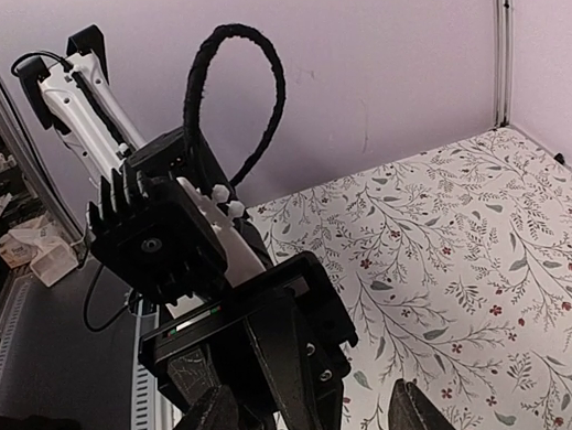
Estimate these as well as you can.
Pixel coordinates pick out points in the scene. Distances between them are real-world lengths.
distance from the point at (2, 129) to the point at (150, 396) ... 55.3 centimeters
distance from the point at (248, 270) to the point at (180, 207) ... 6.9 centimeters
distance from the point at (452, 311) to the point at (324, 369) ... 36.4 centimeters
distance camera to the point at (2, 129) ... 56.7 centimeters
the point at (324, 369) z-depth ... 15.8 centimeters
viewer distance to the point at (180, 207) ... 11.3 centimeters
